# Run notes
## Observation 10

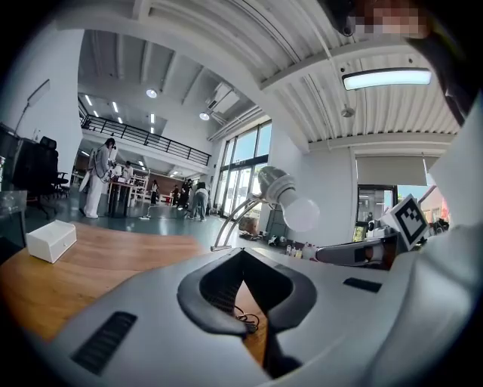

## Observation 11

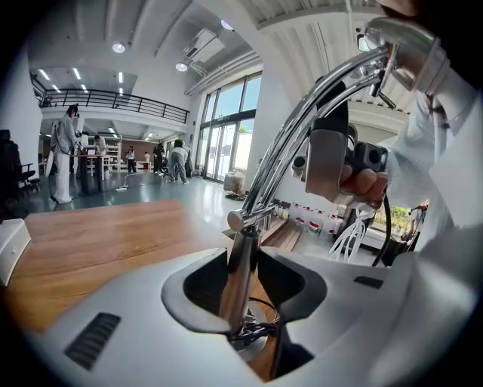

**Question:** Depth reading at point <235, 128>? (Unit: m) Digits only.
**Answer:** 3.96

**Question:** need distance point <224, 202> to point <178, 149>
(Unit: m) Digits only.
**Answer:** 2.58

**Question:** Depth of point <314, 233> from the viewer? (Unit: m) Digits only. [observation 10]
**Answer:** 2.29

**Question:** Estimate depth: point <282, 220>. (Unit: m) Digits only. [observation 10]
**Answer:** 2.84

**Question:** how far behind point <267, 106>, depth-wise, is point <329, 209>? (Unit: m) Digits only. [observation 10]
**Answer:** 0.61

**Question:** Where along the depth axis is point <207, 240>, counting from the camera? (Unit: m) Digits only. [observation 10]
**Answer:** 2.24

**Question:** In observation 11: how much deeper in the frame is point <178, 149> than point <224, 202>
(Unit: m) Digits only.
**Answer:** 0.91

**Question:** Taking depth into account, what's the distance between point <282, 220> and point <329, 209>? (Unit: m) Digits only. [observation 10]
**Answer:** 1.21

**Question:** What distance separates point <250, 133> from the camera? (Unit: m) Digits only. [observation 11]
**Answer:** 3.63

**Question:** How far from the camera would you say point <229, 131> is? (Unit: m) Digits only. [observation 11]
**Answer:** 4.16

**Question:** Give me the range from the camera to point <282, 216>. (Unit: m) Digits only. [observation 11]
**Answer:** 2.48

